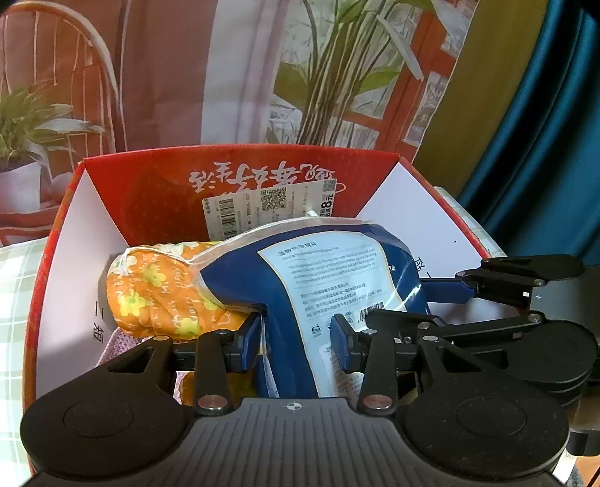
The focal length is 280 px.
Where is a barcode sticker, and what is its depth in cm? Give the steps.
Location: (234, 214)
Opposite edges: (206, 220), (334, 193)
Size in pixels = √((334 - 206)² + (220 - 193)²) = 131 px
Real size ≈ 12.8 cm
Distance = focal length × real size / size in pixels = 280 × 12.8 / 131 = 27.4 cm
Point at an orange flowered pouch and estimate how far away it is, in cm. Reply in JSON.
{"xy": [153, 296], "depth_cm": 15.7}
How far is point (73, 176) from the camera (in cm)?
15.1
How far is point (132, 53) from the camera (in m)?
0.221
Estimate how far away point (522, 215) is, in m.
0.493
